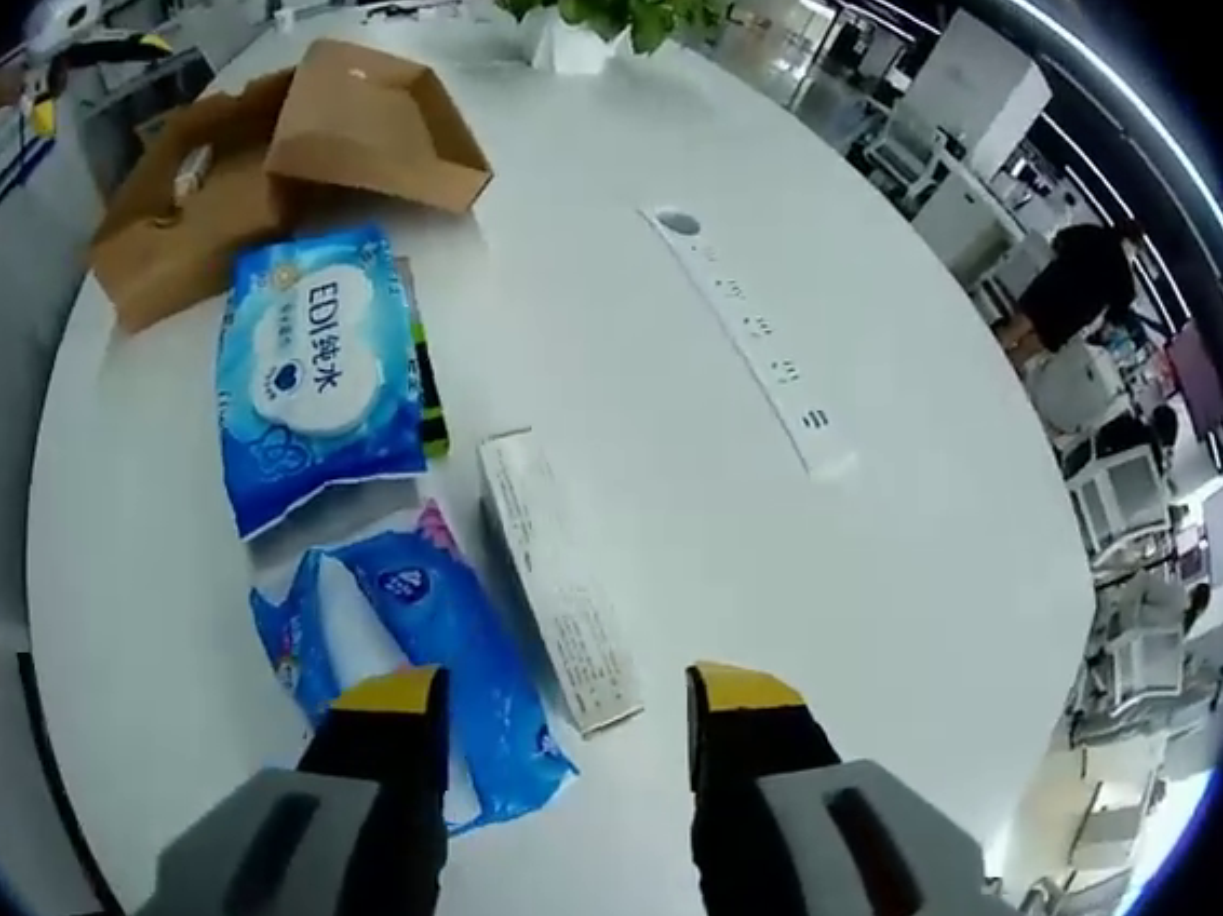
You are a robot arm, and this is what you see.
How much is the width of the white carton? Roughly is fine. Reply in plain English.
A gripper closing on the white carton needs an opening of about 2 cm.
